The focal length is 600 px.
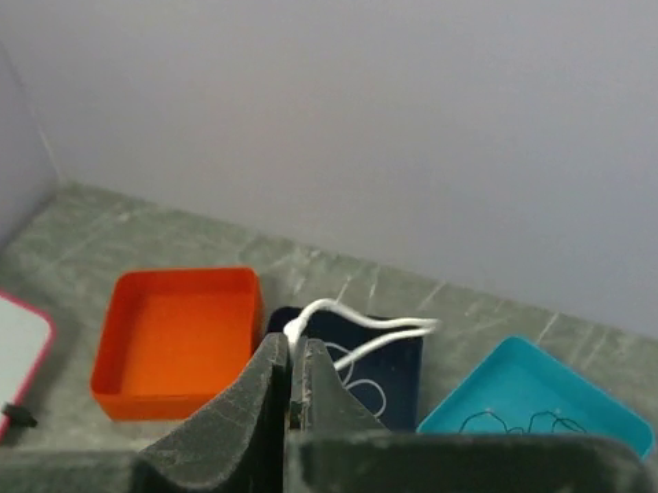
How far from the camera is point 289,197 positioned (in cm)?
81.8

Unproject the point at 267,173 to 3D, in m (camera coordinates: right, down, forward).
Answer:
(-0.083, -0.097, 0.802)

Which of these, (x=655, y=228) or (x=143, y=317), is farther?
(x=143, y=317)

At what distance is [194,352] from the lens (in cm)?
74.7

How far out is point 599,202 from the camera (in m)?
0.638

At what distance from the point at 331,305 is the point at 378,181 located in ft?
0.532

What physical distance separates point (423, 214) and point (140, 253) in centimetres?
41.4

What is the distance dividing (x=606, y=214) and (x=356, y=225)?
1.004 ft

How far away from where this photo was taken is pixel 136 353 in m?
0.748

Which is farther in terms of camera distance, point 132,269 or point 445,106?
point 132,269

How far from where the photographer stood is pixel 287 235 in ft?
2.869

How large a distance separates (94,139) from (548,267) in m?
0.665

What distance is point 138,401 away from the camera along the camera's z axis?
652 mm

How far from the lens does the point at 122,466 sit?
0.033 meters

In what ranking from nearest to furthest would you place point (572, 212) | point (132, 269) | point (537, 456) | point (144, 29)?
point (537, 456)
point (572, 212)
point (144, 29)
point (132, 269)

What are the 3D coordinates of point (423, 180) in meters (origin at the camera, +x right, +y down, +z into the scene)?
(0.111, -0.077, 0.709)

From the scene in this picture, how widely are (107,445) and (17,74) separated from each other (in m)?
0.548

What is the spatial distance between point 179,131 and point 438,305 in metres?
0.419

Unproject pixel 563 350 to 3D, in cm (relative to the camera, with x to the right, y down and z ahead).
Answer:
(28.9, 12.9, 73.2)

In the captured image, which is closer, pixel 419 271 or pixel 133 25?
pixel 133 25

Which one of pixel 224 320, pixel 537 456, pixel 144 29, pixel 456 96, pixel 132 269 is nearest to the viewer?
pixel 537 456

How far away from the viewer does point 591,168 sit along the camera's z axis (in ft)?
2.017

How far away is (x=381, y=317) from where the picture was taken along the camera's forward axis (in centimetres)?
72.7
